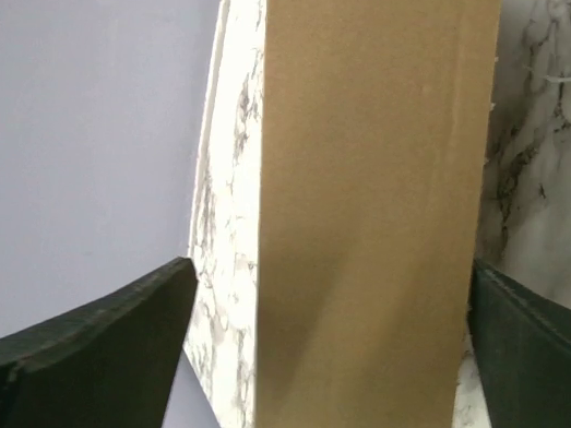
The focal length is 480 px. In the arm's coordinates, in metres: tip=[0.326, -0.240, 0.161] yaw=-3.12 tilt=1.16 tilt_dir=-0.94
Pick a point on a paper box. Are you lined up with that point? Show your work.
Paper box: at (375, 214)
Where the gripper would land if lowered vertically: (327, 267)
Offset right in the image ≈ 0.023 m
Offset up in the image ≈ 0.017 m
Image right, in the arm's axes = (cos(yaw), sin(yaw)) = (cos(-3.12), sin(-3.12)) = (-1.000, -0.022)
Image up, in the arm's axes = (-sin(yaw), cos(yaw)) = (0.022, -1.000)
Move = offset right × image right + offset up × image up = 0.023 × (-1.000, -0.022) + 0.017 × (0.022, -1.000) = (-0.023, -0.018) m
Target = tip + move = (0.326, -0.240) + (-0.023, -0.018) = (0.303, -0.258) m
Distance to move = √((-0.023)² + (-0.018)²) = 0.029 m
Lined up (within 0.02 m)? 0.029 ≥ 0.02, so no
